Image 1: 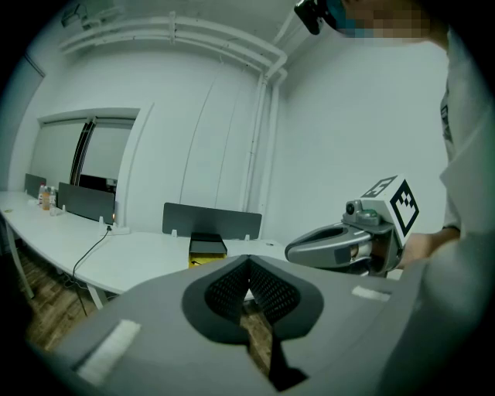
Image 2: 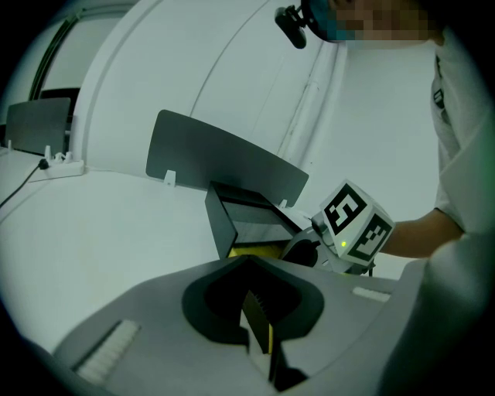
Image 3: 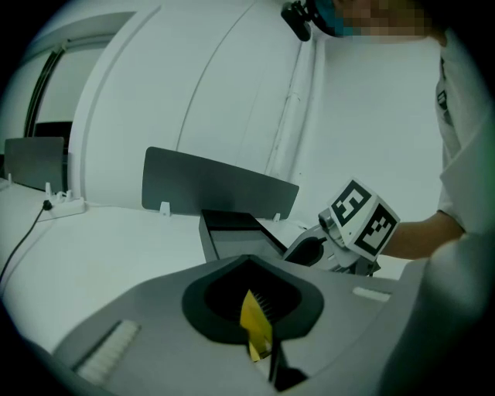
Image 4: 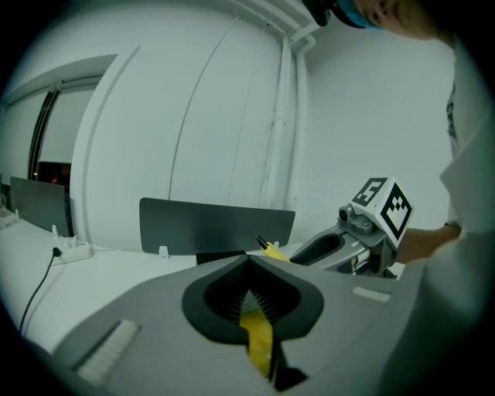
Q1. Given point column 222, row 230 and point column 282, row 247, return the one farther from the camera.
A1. From the camera's viewpoint, the farther of point column 222, row 230 and point column 282, row 247 is point column 282, row 247.

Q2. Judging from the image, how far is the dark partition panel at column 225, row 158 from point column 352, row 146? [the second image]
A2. The distance separating the dark partition panel at column 225, row 158 and point column 352, row 146 is roughly 88.9 cm.

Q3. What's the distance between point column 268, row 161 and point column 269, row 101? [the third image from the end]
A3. Measured point to point, point column 268, row 161 and point column 269, row 101 are 34.9 cm apart.

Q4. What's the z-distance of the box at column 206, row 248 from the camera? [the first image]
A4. Seen from the camera, the box at column 206, row 248 lies at a depth of 60.0 cm.

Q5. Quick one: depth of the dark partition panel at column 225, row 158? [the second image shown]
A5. From the lens, the dark partition panel at column 225, row 158 is about 44.1 cm away.

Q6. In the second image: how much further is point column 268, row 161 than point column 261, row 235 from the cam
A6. Measured from the camera, point column 268, row 161 sits behind point column 261, row 235 by 29.7 cm.

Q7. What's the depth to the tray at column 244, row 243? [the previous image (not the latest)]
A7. The tray at column 244, row 243 lies at roughly 31.0 cm from the camera.

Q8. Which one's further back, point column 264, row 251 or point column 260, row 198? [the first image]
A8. As for point column 264, row 251 and point column 260, row 198, the farther away is point column 260, row 198.

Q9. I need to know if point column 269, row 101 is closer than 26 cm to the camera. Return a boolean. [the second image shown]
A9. False

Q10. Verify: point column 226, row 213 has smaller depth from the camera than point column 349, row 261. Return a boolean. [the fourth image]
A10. False

